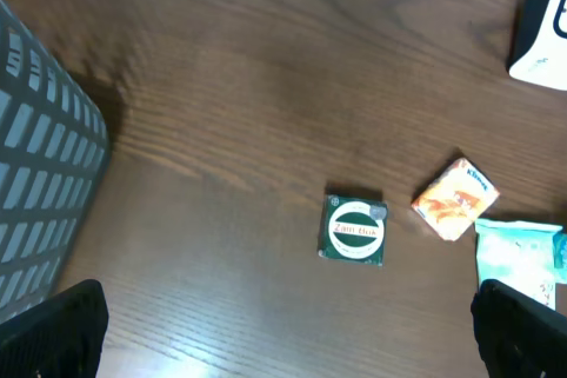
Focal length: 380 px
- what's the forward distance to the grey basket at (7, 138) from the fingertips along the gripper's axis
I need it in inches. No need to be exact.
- 5 in
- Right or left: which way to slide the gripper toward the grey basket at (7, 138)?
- Left
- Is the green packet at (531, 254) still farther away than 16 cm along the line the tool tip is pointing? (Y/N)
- Y
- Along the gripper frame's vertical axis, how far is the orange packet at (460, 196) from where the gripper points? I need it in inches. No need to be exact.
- Down: 5 in
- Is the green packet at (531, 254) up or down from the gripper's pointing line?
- Down
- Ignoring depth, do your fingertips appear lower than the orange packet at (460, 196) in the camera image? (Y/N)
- Y
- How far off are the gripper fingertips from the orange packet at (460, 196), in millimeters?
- 344 mm
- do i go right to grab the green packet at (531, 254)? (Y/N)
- Y
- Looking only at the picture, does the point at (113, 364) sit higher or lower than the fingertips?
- Lower
